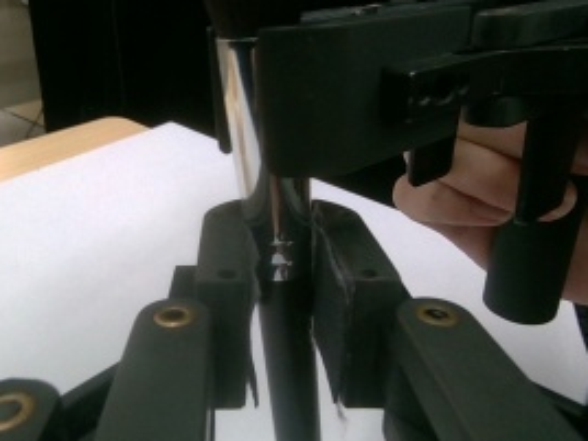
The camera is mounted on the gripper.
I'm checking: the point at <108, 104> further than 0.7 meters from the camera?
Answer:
yes
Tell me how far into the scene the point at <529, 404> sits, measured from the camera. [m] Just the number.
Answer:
0.055
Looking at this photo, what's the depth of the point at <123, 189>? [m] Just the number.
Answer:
0.438
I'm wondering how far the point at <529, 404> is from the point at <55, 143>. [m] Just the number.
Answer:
0.580
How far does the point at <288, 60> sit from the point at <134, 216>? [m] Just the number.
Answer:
0.364
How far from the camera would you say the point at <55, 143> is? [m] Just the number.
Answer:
0.534
